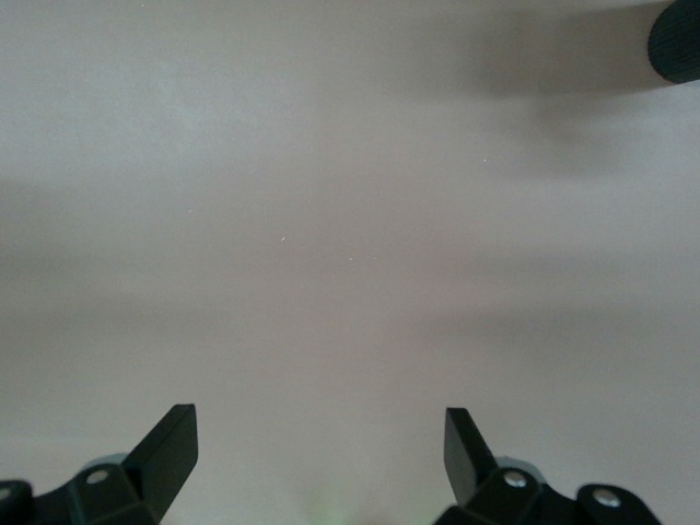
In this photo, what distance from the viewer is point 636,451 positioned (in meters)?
0.64

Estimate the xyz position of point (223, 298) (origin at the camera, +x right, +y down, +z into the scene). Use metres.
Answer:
(-0.182, 0.048, 0.598)

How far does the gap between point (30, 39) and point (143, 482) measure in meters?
0.63

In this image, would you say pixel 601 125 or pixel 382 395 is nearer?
pixel 601 125

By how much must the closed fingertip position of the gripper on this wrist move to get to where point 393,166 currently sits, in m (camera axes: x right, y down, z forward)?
(0.063, -0.186, 0.385)

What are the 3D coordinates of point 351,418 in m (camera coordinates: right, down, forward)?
(-0.002, 0.232, 0.637)

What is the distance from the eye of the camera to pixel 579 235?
0.56 metres

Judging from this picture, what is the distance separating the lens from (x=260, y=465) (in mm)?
661

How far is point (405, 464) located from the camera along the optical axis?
0.65 metres

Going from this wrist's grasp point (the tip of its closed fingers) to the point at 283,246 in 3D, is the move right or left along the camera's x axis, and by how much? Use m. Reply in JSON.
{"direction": "left", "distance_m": 0.083}

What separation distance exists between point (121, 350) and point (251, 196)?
30.6 cm

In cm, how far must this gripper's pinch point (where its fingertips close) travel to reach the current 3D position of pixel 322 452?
54.2

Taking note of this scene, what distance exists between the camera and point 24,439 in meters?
0.66

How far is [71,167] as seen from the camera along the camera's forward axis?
0.56 m

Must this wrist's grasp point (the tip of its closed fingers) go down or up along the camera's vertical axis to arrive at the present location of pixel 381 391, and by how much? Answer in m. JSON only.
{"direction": "down", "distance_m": 0.128}

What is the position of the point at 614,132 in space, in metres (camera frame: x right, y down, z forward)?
(0.331, -0.166, 0.531)

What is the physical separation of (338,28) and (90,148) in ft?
1.17

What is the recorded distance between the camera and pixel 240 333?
0.61m

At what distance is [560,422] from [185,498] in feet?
1.98

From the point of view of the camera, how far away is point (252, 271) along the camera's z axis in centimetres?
58.7

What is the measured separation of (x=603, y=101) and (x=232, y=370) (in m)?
0.62

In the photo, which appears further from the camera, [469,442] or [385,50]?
[385,50]

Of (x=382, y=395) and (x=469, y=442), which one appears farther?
(x=382, y=395)

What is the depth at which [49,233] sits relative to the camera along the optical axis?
582 millimetres

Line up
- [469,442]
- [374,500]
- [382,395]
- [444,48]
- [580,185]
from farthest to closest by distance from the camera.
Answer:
[374,500] → [382,395] → [580,185] → [444,48] → [469,442]

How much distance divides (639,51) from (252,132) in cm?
48.6

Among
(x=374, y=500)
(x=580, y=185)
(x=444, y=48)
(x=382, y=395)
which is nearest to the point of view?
(x=444, y=48)
